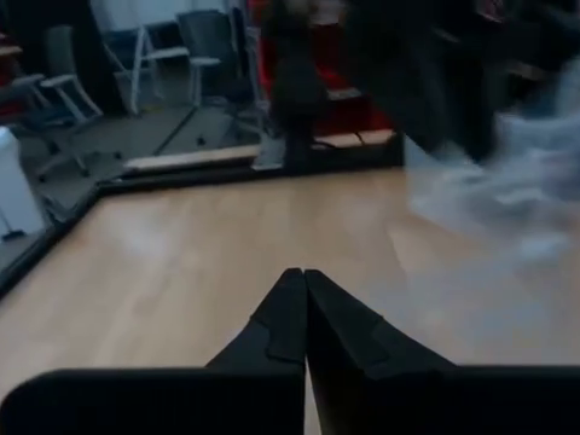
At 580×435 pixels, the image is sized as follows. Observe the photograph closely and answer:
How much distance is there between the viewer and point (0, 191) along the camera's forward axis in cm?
220.3

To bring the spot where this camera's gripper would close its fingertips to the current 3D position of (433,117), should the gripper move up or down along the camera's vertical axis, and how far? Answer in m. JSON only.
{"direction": "up", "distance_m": 0.065}

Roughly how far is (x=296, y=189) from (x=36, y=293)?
385mm

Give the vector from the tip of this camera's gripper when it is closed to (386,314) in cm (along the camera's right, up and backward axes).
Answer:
(8.4, -7.1, -25.9)

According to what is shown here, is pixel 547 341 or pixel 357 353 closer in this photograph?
pixel 357 353

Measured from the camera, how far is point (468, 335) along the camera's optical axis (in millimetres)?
337

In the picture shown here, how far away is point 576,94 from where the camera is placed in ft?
1.657

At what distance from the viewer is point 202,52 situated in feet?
10.089

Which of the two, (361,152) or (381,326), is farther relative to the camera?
(361,152)

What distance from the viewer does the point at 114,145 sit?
3776 mm

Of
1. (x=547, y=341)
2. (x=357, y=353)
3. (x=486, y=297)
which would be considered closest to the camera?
(x=357, y=353)

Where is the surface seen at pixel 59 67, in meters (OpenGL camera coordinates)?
(-1.861, 1.215, -3.064)

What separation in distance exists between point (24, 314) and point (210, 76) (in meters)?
2.925

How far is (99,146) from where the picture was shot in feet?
12.539

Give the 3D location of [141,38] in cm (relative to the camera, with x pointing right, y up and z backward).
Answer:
(-181.5, 219.5, -470.1)

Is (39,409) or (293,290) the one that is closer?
(39,409)

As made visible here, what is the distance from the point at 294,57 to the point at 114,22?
5034 millimetres

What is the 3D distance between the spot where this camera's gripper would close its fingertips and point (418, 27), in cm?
14.4

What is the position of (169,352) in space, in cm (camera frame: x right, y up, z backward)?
(-11.2, -12.5, -35.7)

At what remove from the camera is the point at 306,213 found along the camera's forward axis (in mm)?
554

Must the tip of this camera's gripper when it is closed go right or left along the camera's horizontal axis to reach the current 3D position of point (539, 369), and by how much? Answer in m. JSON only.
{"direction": "right", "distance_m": 0.018}

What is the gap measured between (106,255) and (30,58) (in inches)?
158.86

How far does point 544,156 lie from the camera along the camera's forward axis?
1.226ft

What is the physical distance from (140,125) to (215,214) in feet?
13.819

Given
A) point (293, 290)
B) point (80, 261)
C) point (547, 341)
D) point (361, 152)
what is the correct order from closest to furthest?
1. point (293, 290)
2. point (547, 341)
3. point (80, 261)
4. point (361, 152)

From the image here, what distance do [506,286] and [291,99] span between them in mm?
382

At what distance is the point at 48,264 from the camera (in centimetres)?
51.8
